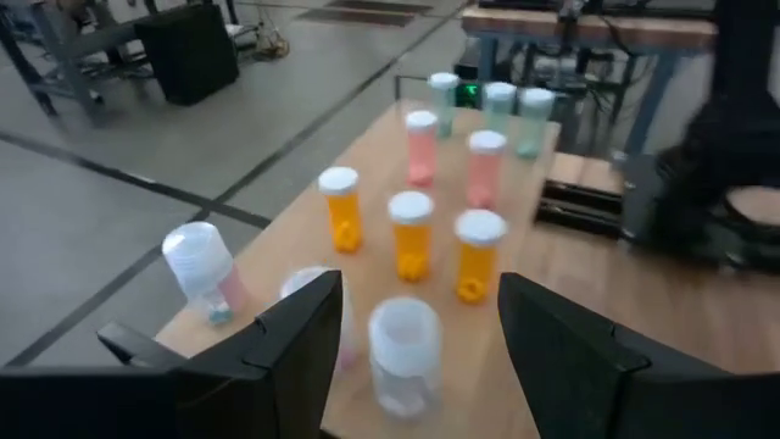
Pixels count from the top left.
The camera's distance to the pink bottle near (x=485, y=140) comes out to 30.4 cm.
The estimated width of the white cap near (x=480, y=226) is 2.8 cm.
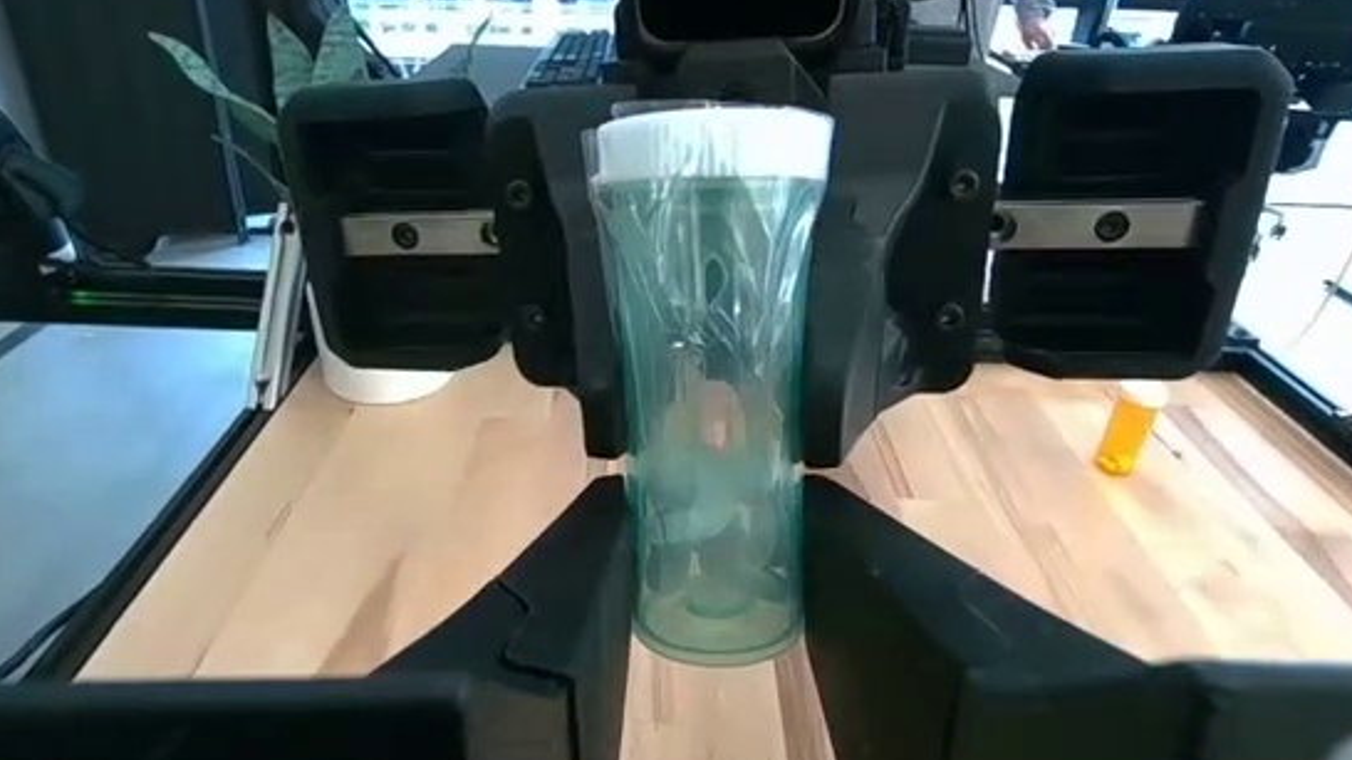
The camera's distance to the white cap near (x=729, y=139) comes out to 8.6 cm.
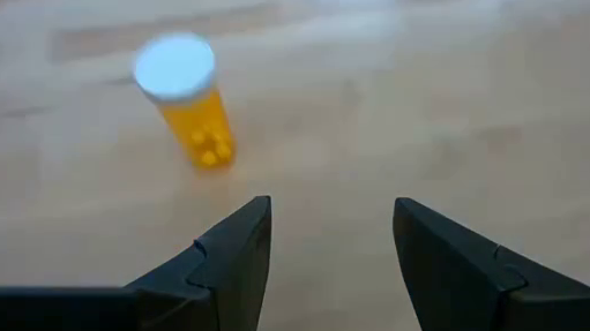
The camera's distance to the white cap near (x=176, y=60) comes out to 12.9 cm.
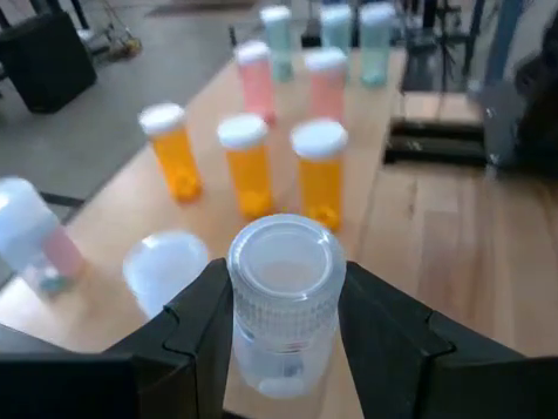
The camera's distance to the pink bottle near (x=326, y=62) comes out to 26.3 cm.
